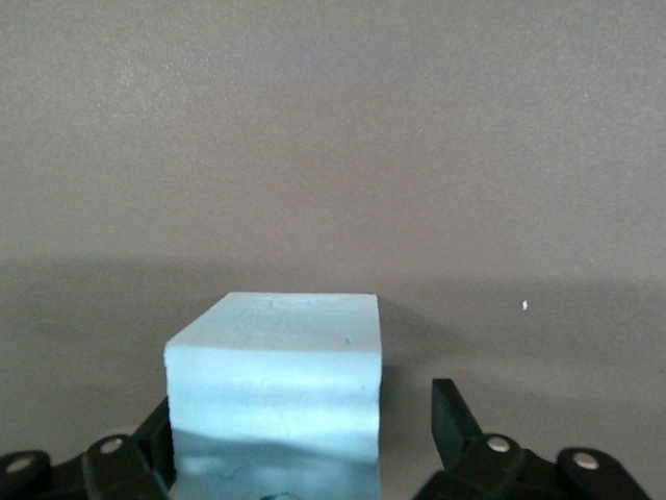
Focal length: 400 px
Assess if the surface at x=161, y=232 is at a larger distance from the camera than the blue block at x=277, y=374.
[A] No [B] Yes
[B] Yes
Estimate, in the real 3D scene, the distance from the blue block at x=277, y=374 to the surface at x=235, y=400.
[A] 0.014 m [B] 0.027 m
[A] 0.014 m
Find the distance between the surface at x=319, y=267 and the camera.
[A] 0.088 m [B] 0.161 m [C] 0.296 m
[B] 0.161 m
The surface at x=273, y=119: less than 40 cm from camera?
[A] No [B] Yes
[B] Yes
